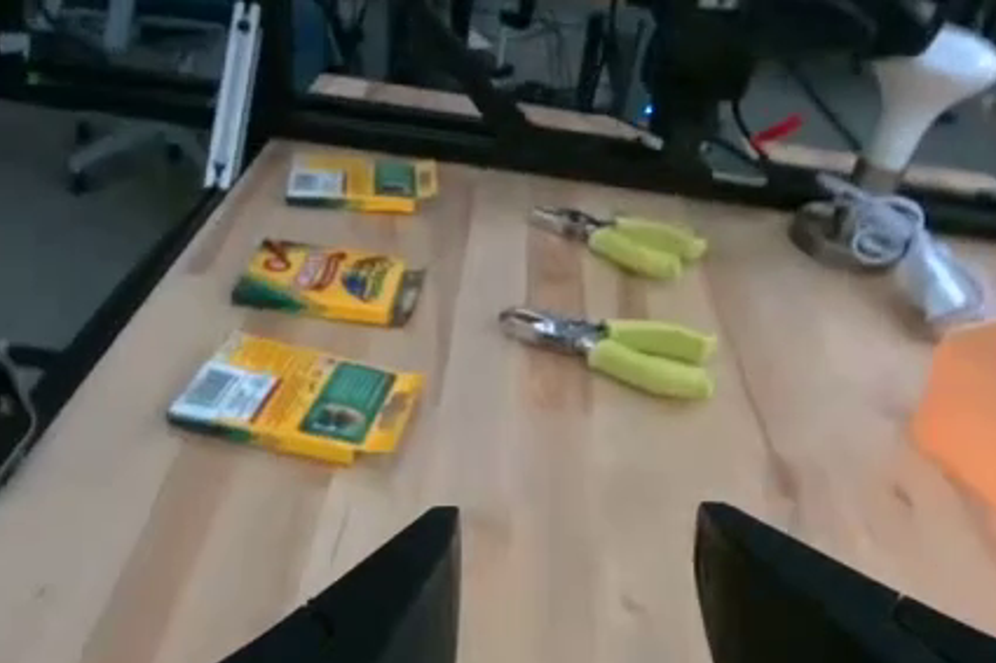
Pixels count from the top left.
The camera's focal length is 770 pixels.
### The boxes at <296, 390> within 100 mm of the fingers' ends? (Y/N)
N

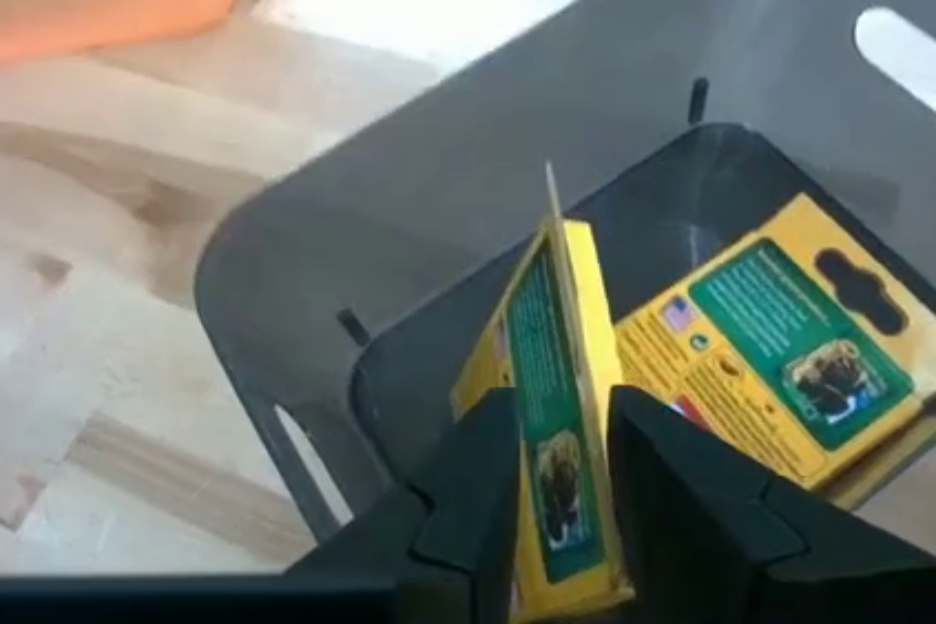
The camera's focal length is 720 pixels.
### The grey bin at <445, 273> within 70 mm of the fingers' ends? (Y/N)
N

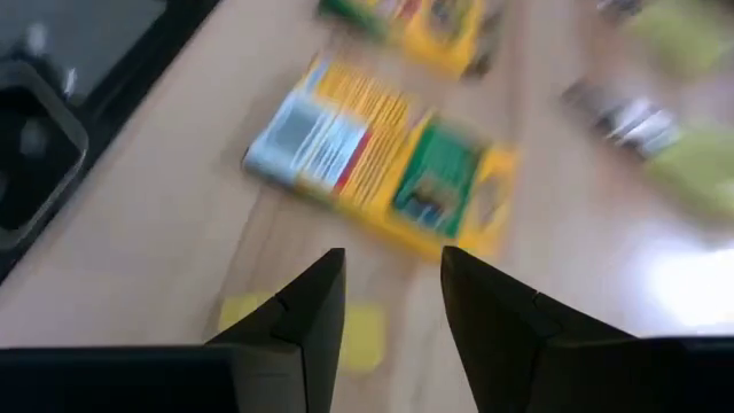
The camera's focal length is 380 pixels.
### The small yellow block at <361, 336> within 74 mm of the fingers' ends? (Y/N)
Y

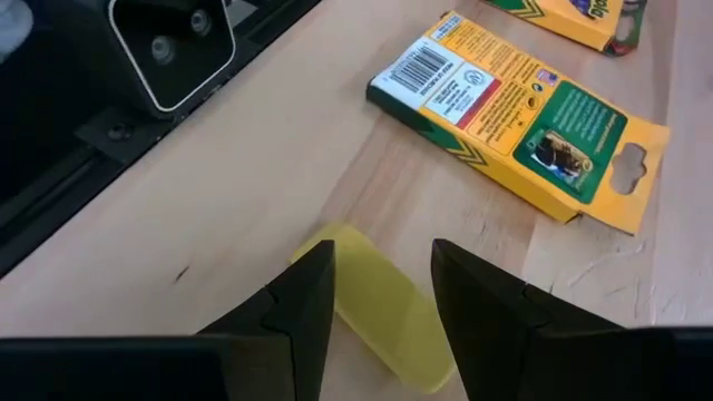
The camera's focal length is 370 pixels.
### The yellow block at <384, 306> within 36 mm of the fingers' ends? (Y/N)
Y

